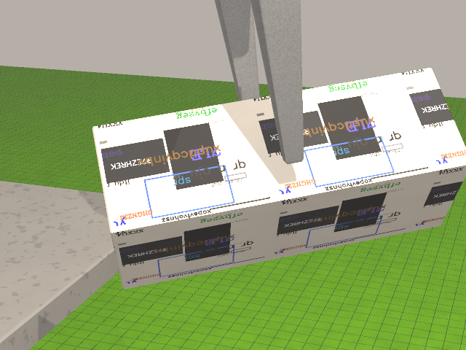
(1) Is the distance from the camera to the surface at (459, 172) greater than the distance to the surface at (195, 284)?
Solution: no
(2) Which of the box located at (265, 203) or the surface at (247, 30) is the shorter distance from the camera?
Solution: the box located at (265, 203)
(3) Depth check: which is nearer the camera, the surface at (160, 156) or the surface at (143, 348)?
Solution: the surface at (160, 156)
